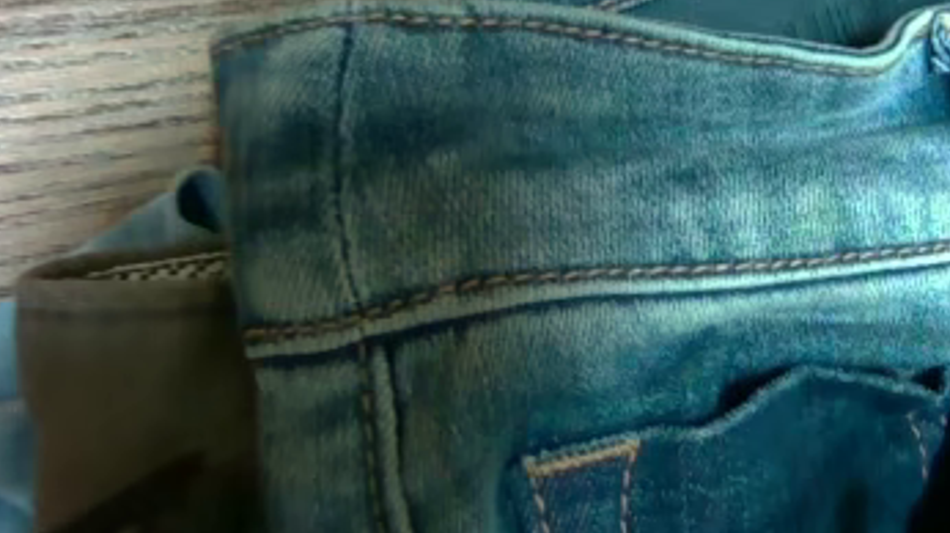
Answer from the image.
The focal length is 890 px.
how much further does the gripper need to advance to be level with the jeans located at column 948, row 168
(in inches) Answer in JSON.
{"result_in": 1.6}
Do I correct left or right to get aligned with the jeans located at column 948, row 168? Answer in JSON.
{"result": "right"}
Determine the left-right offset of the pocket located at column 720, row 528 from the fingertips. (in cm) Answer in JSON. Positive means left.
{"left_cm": -1.3}
